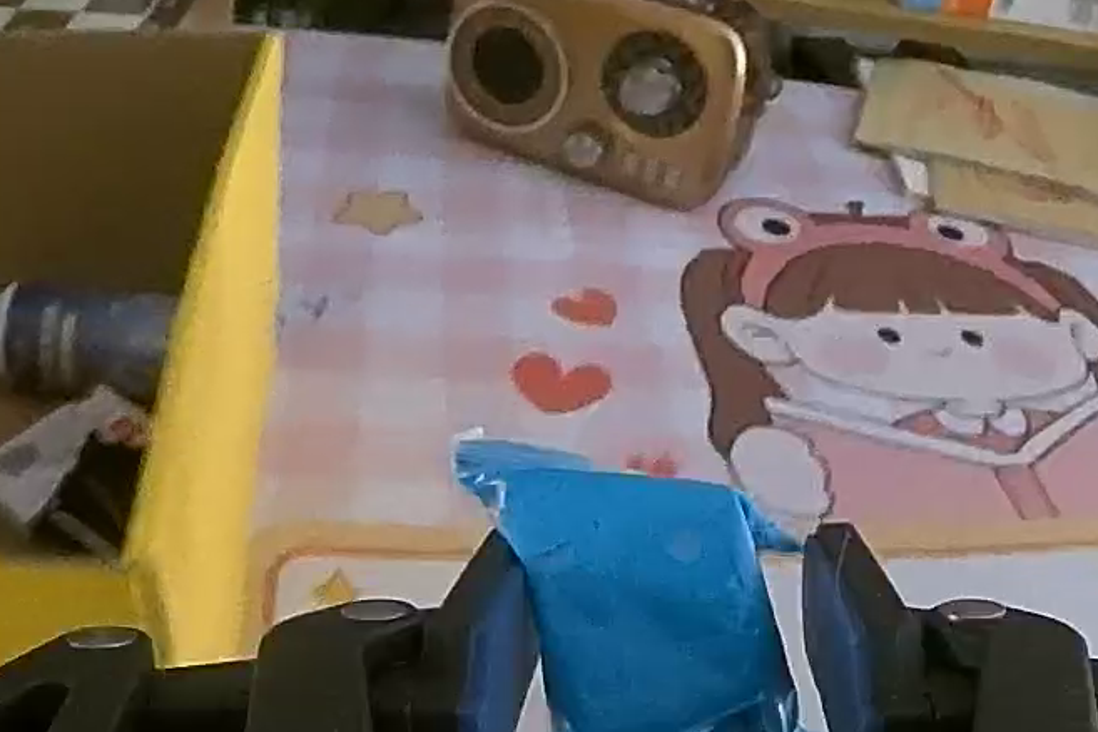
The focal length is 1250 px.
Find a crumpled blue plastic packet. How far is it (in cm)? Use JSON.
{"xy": [659, 615], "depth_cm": 12.8}
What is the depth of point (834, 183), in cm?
59.0
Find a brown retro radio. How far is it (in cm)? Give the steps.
Pixel: (609, 97)
Endpoints: (451, 17), (756, 122)
Span in pixels = √((756 − 451)² + (122 − 17)²) = 323 px
Physical span ≈ 13.9 cm
Depth = focal length × physical span ÷ span in pixels = 1250 × 13.9 ÷ 323 = 53.8 cm
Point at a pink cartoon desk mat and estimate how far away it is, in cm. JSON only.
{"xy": [475, 306], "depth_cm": 45.4}
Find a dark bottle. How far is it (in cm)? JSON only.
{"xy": [74, 340], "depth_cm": 34.8}
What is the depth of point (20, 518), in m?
0.299
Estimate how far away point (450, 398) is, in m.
0.406
